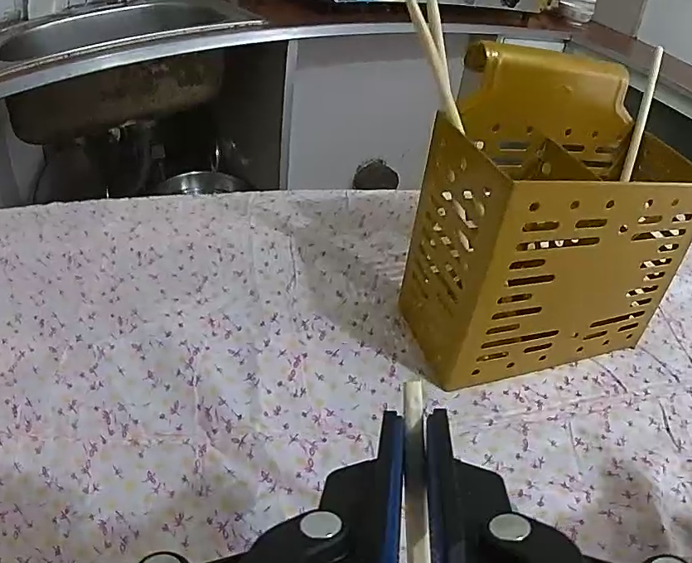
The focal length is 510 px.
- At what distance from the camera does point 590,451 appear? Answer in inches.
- Around 9.6 inches
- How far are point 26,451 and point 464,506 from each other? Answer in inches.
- Around 9.0 inches
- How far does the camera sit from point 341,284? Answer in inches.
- Around 12.9 inches
